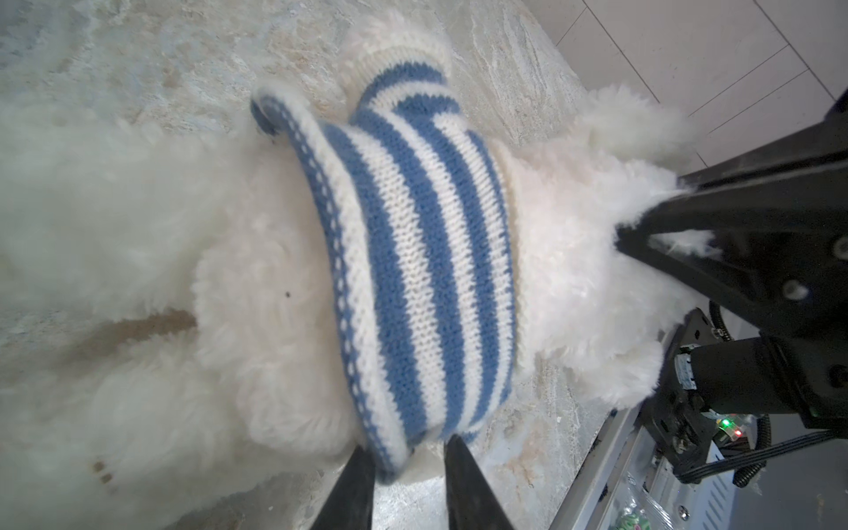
For alignment with the blue-and-white striped knit shirt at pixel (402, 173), what lateral step should the arm take (m)? Digits only. Positive means right.

-0.001

Quick check: fingertips to the blue-and-white striped knit shirt, along the approach axis, how far (m)? Digits only.

0.015

